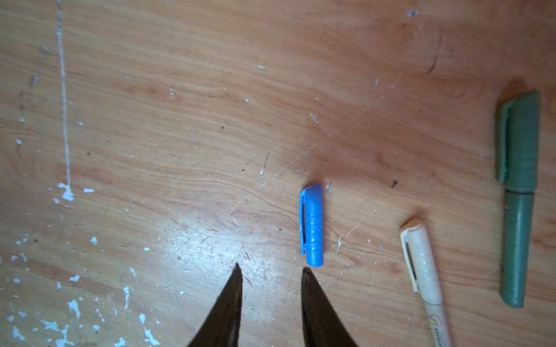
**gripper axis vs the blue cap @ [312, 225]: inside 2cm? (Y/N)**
N.

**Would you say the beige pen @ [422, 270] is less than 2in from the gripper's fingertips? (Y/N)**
N.

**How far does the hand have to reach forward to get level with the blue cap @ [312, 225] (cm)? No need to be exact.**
Still 5cm.

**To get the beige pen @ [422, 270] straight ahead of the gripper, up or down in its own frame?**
Move the gripper down.

